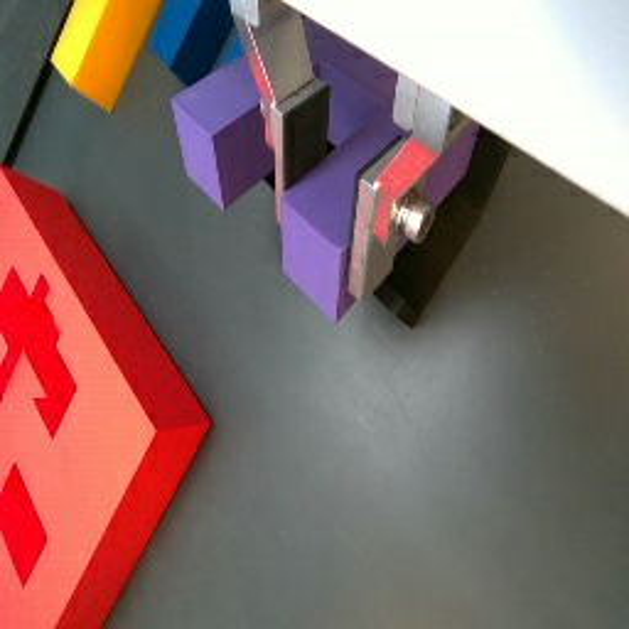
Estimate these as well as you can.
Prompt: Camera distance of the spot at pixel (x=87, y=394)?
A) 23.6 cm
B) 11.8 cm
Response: A) 23.6 cm

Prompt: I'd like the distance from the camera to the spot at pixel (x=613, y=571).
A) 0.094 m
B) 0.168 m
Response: B) 0.168 m

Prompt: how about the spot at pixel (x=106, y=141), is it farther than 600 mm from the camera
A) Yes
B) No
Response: B) No

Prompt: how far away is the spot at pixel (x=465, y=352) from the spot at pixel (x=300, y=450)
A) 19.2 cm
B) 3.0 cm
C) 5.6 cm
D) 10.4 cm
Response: D) 10.4 cm

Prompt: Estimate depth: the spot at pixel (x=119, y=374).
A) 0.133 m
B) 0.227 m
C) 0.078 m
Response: B) 0.227 m

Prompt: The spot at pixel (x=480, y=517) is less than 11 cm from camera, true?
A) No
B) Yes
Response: A) No

